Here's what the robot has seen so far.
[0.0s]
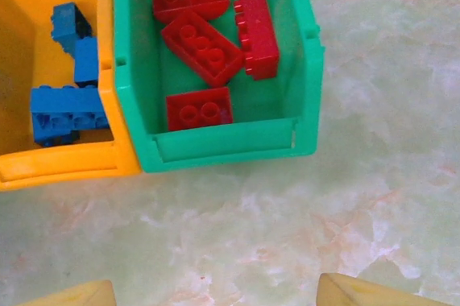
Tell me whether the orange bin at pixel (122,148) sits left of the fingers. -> Yep.
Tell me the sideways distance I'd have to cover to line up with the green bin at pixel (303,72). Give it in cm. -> Right by 5.3 cm.
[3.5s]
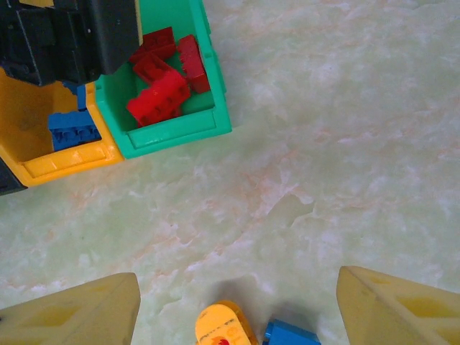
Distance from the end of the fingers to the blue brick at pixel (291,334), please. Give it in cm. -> 16.4 cm.
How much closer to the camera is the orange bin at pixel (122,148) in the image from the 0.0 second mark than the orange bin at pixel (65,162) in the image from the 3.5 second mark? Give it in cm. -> 9.1 cm.
